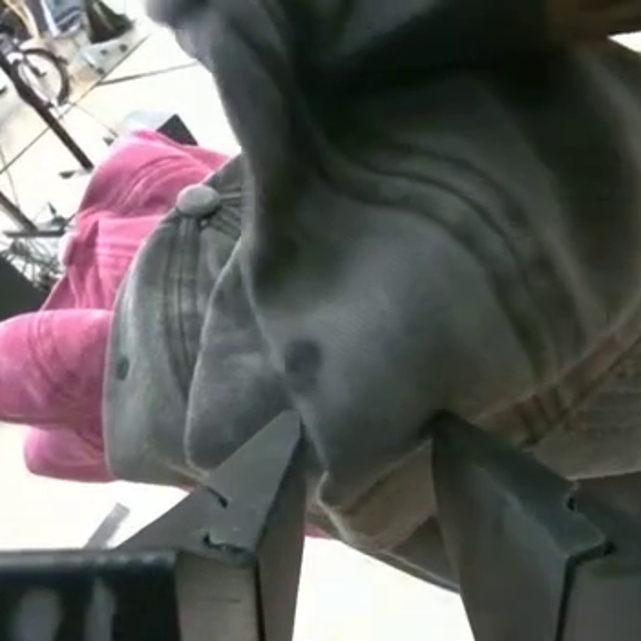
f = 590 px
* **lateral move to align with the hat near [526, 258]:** Right 0.024 m
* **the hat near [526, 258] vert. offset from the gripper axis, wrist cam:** Up 0.034 m
